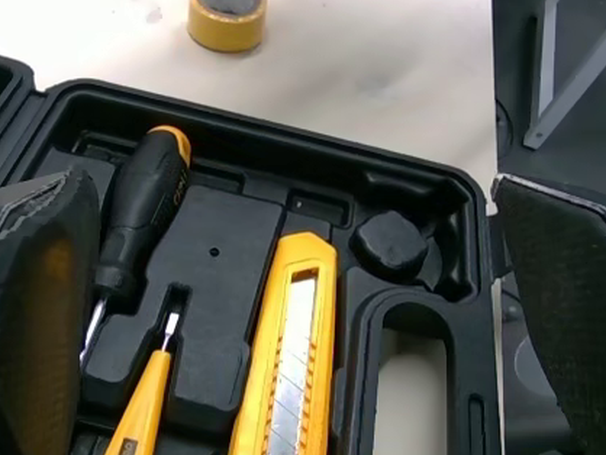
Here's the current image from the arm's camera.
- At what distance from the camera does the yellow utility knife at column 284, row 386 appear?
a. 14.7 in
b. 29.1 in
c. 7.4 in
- c
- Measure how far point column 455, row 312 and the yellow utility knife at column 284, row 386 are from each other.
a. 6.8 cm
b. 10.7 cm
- a
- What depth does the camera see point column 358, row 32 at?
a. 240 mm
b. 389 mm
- b
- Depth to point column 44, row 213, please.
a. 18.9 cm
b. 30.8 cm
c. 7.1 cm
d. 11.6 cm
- c
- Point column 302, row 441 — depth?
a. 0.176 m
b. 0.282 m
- a
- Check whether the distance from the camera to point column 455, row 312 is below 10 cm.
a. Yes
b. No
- b
